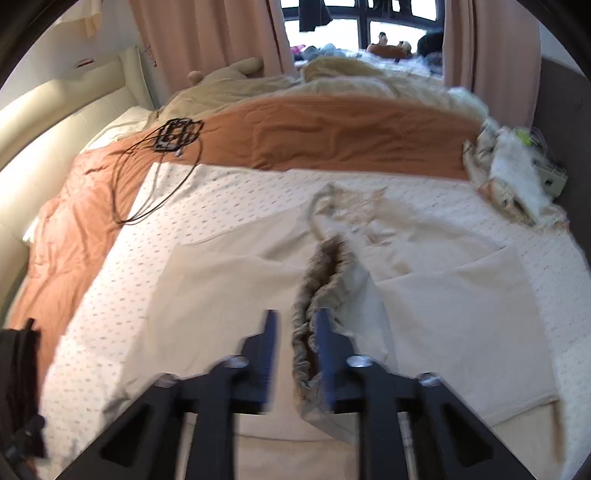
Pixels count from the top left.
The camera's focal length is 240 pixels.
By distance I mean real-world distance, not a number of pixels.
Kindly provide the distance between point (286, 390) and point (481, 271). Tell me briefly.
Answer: That's roughly 35.9 centimetres.
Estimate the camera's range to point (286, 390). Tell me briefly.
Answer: It's about 22.7 centimetres away.
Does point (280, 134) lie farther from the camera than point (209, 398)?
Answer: Yep.
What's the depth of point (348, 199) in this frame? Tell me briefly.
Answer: Looks like 46.0 centimetres.
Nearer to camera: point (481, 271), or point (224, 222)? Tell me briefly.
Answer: Point (481, 271) is nearer the lens.
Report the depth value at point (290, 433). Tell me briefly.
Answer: Point (290, 433) sits about 18.9 centimetres away.
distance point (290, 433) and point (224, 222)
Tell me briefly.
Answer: roughly 39.7 centimetres
